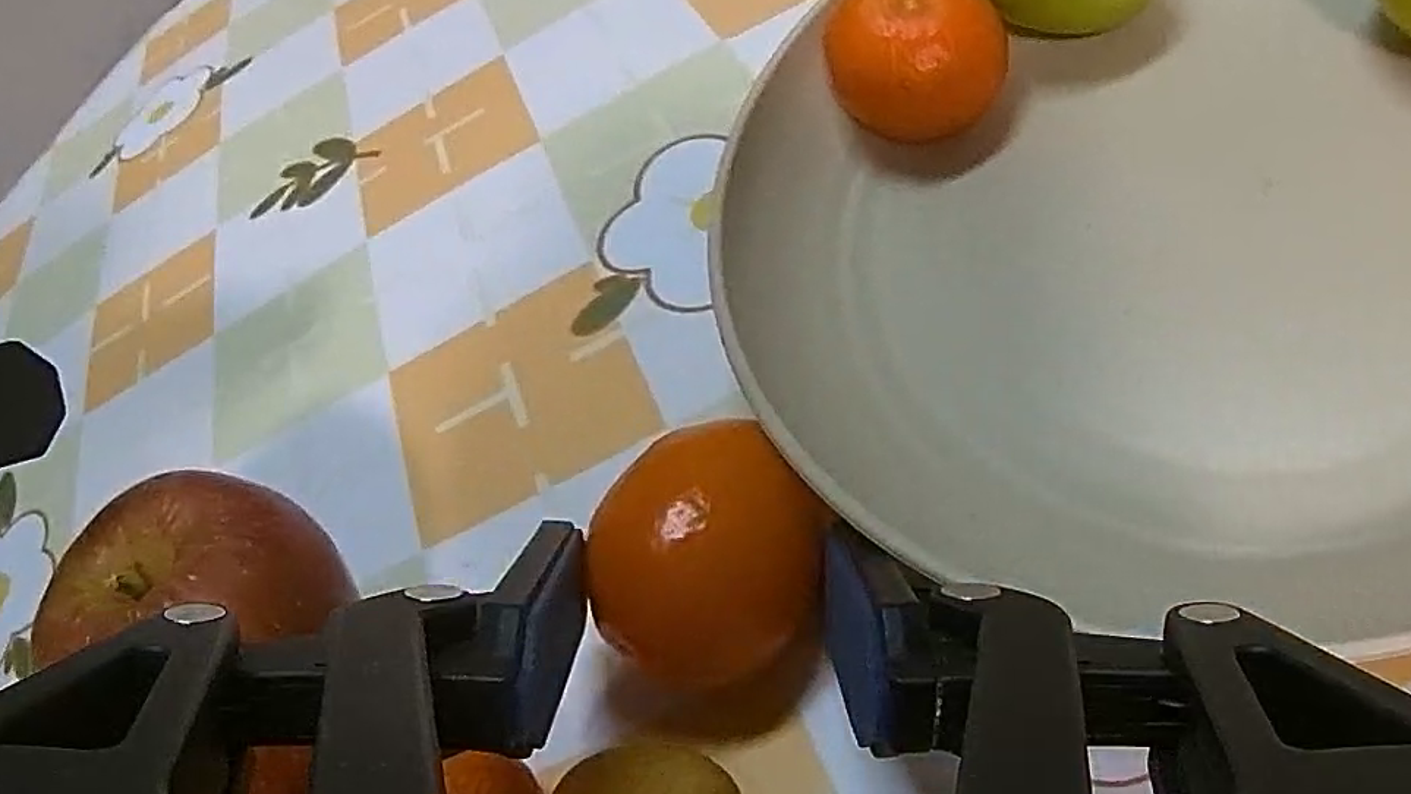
Prompt: Tell me the width of the larger orange located at (699, 555) in the real world. Measure in m. Answer in a sentence.
Response: My estimate is 0.034 m.

Prompt: Which lies at a shorter distance from the camera: the beige plate located at (1246, 317) or the larger orange located at (699, 555)? Answer in a sentence.
Response: It's the larger orange.

